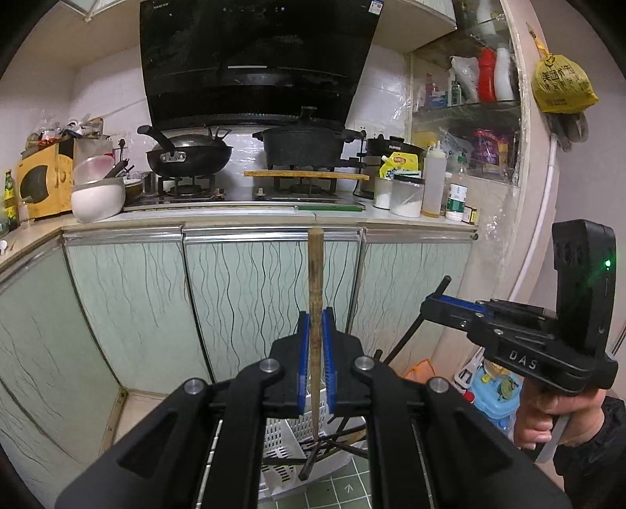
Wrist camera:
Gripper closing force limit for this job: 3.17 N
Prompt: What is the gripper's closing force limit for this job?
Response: 3.17 N

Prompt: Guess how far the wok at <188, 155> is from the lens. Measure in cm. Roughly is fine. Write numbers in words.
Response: Sixty centimetres.

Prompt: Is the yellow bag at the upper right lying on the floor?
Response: No, it's hanging up.

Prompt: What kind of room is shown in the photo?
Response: It is a kitchen with a countertop, a stove and cabinets.

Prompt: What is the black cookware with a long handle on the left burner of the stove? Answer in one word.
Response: Wok

